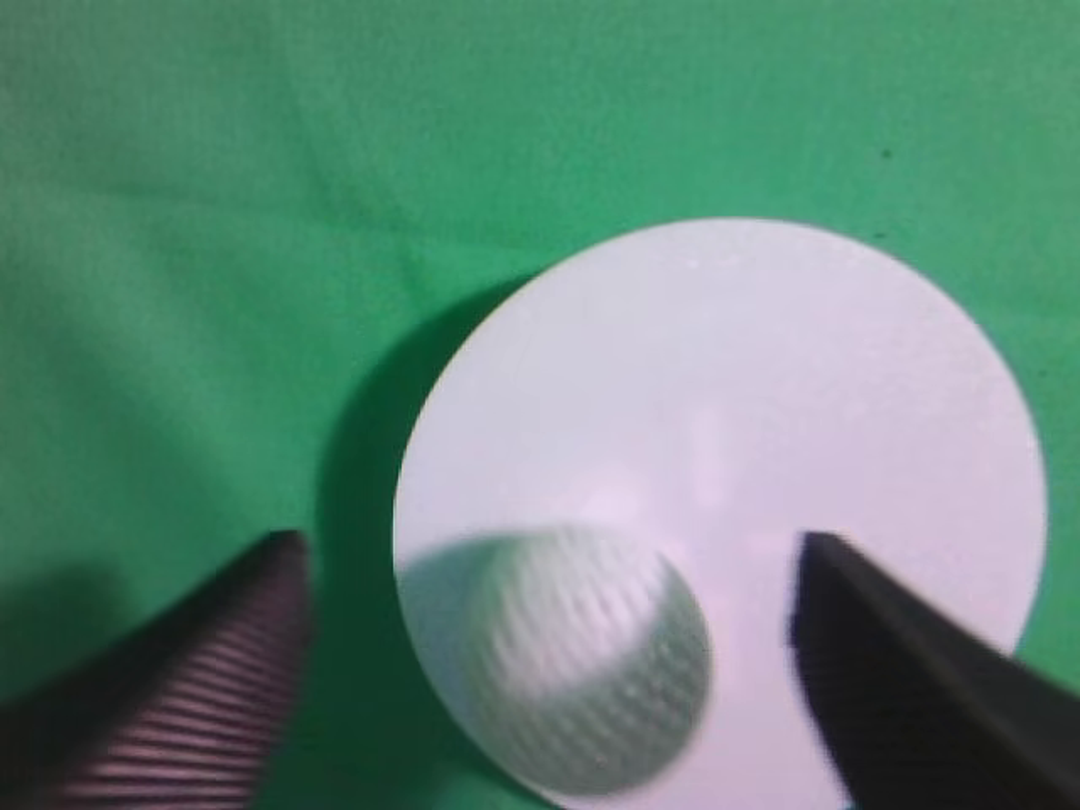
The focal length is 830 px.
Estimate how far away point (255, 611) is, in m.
0.097
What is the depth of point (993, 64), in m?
0.162
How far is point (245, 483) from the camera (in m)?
0.186
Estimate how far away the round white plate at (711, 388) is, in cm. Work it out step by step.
Real size ≈ 12.7 cm
Opposite edges: (395, 514), (1045, 514)
Size in pixels = 1045 − 395 = 650 px
Distance = focal length × real size / size in pixels = 830 × 12.7 / 650 = 16.2 cm
